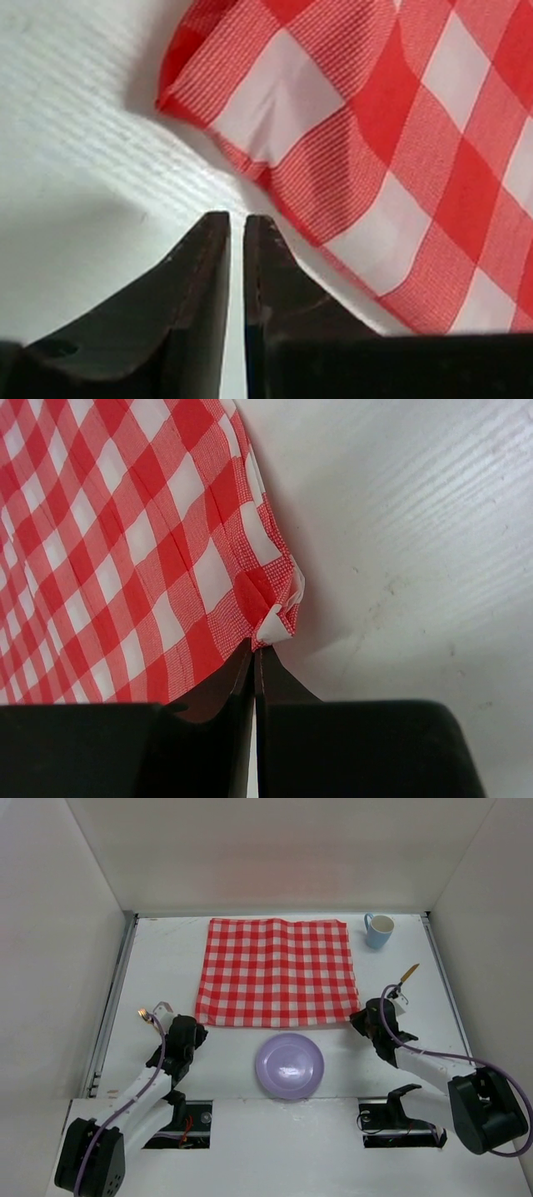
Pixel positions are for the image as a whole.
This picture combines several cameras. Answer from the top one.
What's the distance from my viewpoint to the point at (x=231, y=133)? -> about 0.170 metres
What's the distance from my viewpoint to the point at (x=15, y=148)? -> about 0.152 metres
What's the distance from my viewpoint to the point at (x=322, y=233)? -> about 0.193 metres
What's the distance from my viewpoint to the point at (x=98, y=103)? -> about 0.161 metres
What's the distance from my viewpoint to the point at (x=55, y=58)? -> about 0.154 metres
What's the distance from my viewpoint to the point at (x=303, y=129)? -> about 0.178 metres
